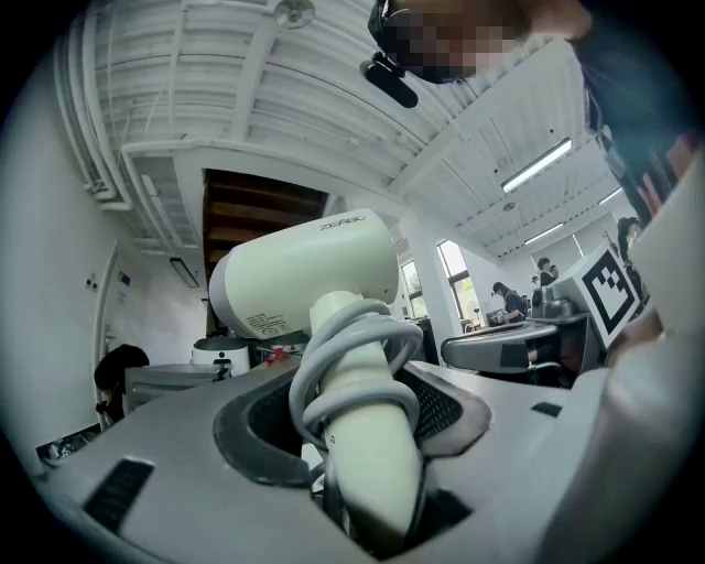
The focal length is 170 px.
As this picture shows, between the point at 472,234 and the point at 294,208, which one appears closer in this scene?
the point at 294,208

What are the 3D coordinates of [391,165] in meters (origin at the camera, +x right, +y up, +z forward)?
(0.416, 1.261, 1.563)

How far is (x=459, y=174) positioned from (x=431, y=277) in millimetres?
1395

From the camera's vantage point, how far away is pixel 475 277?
4839 mm

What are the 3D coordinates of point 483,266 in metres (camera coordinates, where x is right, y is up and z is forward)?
(4.234, 0.516, 4.605)

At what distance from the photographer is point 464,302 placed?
5.05 meters

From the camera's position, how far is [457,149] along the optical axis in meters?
1.33

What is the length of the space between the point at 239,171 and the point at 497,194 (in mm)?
3397

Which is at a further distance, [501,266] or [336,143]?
[501,266]

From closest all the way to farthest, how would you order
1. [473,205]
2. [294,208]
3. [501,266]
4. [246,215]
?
[246,215], [294,208], [473,205], [501,266]

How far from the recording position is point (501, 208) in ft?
6.87

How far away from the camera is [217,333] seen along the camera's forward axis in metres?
1.22

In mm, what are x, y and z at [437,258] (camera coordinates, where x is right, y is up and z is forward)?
(934, 260, 1707)

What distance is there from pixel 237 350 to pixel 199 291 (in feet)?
10.68

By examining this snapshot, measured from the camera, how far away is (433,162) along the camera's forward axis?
1.36 meters

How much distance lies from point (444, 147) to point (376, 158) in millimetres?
676

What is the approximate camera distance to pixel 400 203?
1794 millimetres

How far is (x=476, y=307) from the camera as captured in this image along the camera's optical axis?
15.473ft

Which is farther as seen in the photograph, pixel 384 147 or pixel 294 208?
pixel 294 208

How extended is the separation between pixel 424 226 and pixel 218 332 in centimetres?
242.1

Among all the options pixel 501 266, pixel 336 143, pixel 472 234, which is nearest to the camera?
pixel 336 143

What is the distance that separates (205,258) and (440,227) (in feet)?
10.31

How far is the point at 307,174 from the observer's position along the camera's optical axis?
1.29 m
